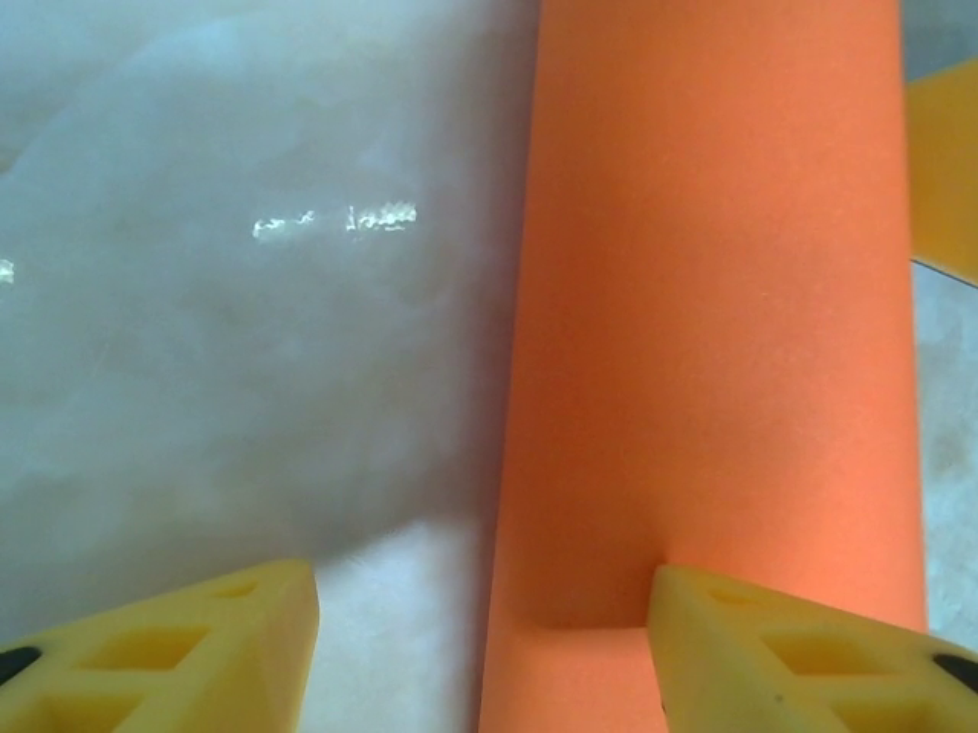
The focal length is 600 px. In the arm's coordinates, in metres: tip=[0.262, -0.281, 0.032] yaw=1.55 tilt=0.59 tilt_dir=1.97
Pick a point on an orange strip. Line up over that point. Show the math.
Orange strip: pixel (711, 405)
Going straight down, the gripper lands at: (432, 541)
Offset right in the picture ≈ 0.034 m
Offset up in the picture ≈ 0.028 m
Picture right, in the arm's axes = (cos(yaw), sin(yaw)) = (cos(1.55), sin(1.55)) = (0.021, 1.000)
Picture up, in the arm's axes = (-sin(yaw), cos(yaw)) = (-1.000, 0.021)
Move = offset right × picture right + offset up × picture up = 0.034 × (0.021, 1.000) + 0.028 × (-1.000, 0.021) = (-0.027, 0.035) m
Target = tip + move = (0.262, -0.281) + (-0.027, 0.035) = (0.235, -0.246) m
Length of the move = √((-0.027)² + 0.035²) = 0.044 m
Lined up already (within 0.02 m)? 0.044 ≥ 0.02, so no
